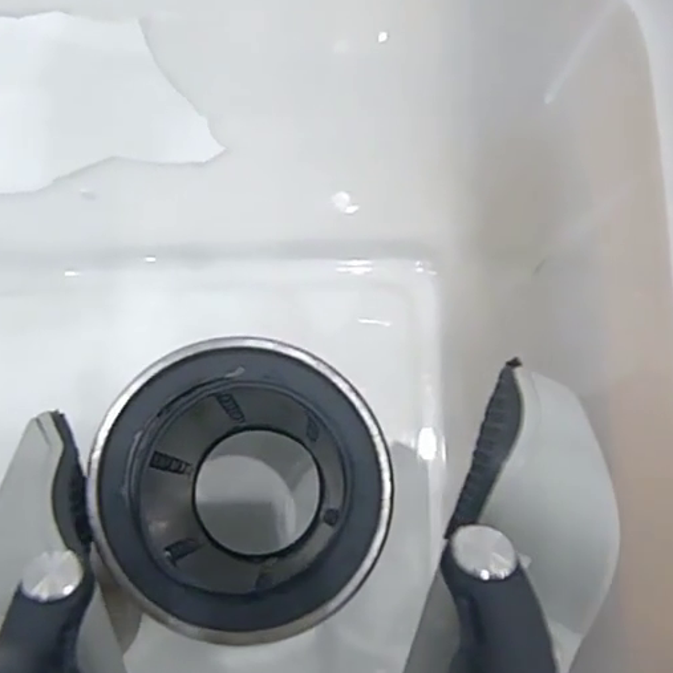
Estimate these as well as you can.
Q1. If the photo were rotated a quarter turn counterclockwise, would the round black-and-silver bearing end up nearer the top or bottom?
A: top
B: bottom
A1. B

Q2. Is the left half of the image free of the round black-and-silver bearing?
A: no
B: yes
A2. A

